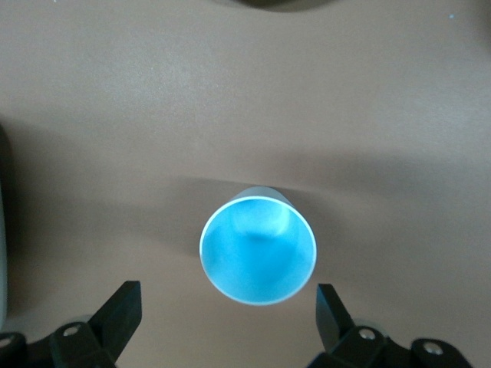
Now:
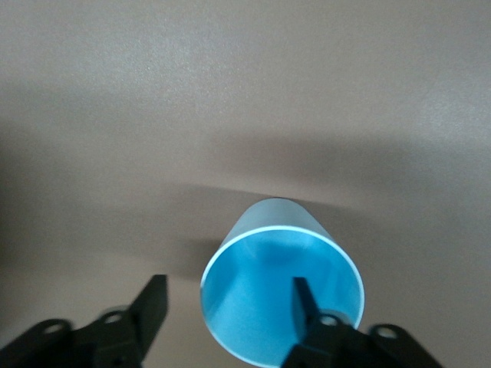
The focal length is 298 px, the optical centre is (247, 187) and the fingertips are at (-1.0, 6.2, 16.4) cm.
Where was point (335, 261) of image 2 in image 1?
[302, 231]
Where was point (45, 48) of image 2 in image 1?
[80, 75]
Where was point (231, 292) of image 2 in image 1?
[224, 252]
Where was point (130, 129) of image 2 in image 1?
[145, 135]
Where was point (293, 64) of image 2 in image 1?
[269, 83]
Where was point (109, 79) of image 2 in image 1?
[129, 97]
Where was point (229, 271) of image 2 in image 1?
[221, 236]
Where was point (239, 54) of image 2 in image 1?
[228, 77]
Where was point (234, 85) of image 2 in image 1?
[224, 100]
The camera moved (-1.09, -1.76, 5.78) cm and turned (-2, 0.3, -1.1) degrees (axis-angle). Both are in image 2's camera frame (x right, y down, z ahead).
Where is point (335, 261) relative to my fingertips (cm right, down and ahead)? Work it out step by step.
In image 1: (302, 231)
Lens distortion: small
With the camera's turn undone = (302, 231) rotated by (2, -0.3, 1.1) degrees = (299, 221)
Disparity in y = 221 - 261 = -40 px
Pixels from centre = 221 - 187 = 34 px
Depth = (focal length * move down - pixels from centre * move ahead) / disparity = (298 * (-1.76) - 34 * 5.78) / (-40) = (-524.48 - 196.52) / (-40) = -721 / (-40) = 18.0 cm
Right of the camera = (x - centre x) * depth / focal length = (335 - 247) * 18.0 / 298 = 5.3 cm
Down from the camera = (y - centre y) * depth / focal length = (261 - 187) * 18.0 / 298 = 4.5 cm
From the fingertips = (right, down, depth) - fingertips = (5.3, 4.5, 18.0) - (-1.0, 6.2, 16.4) = (6.3, -1.7, 1.6) cm
Between the fingers? no
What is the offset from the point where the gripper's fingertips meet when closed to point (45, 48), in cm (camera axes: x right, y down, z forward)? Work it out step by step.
In image 1: (80, 75)
Lens distortion: small
With the camera's turn undone = (80, 75) rotated by (2, -0.3, 1.1) degrees = (78, 59)
Disparity in x = 78 - 45 = 33 px
Pixels from centre = 78 - 247 = -169 px
Depth = (focal length * move right - pixels from centre * move ahead) / disparity = (298 * (-1.09) - (-169) * 5.78) / 33 = (-324.82 - (-976.82)) / 33 = 652 / 33 = 19.8 cm
Right of the camera: about -13.6 cm
Down from the camera: about -9.3 cm
From the fingertips = (right, down, depth) - fingertips = (-13.6, -9.3, 19.8) - (-1.0, 6.2, 16.4) = (-12.6, -15.5, 3.4) cm
Between the fingers? no
